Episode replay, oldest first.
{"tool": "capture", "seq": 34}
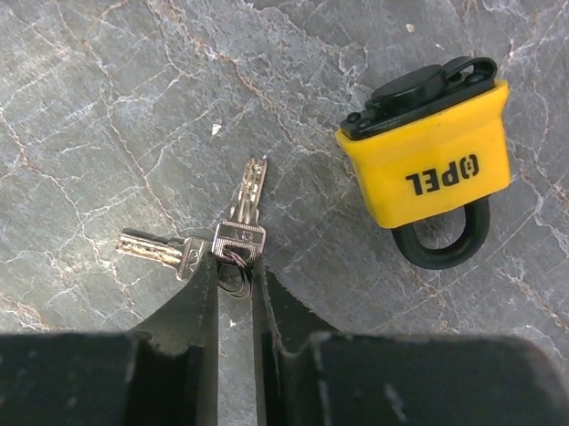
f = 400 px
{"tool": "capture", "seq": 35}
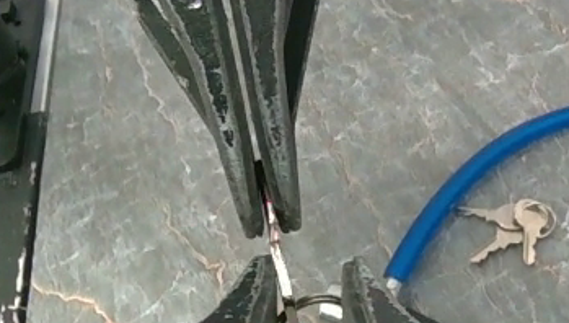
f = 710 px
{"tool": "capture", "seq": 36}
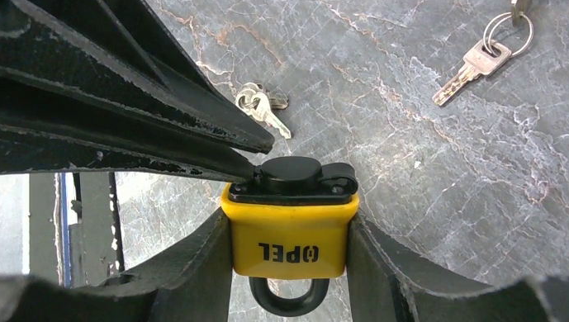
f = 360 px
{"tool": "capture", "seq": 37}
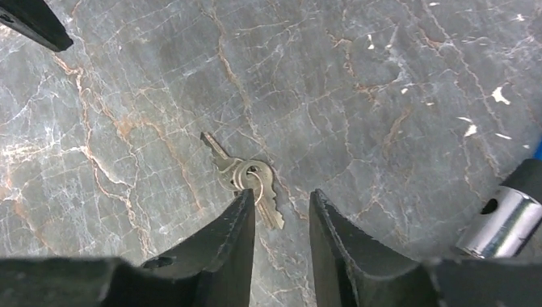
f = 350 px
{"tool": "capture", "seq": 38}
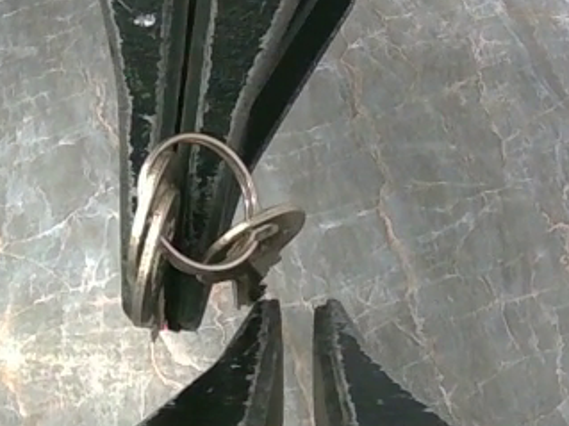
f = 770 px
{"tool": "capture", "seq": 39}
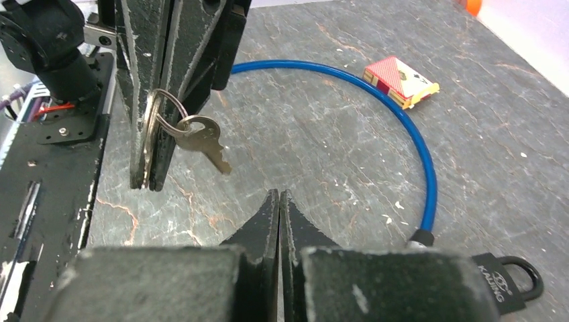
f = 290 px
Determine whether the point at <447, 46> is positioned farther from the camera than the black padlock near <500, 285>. yep
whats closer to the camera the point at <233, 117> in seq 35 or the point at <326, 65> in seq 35 the point at <233, 117> in seq 35
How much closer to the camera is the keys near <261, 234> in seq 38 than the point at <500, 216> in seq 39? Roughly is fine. 22 centimetres
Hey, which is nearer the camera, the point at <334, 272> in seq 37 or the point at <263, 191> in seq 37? the point at <334, 272> in seq 37
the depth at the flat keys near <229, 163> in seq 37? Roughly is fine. 20 centimetres
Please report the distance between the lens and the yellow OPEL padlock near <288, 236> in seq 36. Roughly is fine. 13 centimetres
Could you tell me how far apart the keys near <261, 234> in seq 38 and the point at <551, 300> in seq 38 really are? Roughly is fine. 20 centimetres
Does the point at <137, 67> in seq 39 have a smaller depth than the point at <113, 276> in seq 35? yep
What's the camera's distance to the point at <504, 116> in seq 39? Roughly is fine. 43 centimetres
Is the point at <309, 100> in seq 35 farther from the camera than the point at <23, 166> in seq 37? yep
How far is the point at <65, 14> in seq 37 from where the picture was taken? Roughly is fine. 22 centimetres
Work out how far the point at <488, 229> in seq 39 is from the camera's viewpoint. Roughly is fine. 32 centimetres
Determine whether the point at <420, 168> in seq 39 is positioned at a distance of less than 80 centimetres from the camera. yep
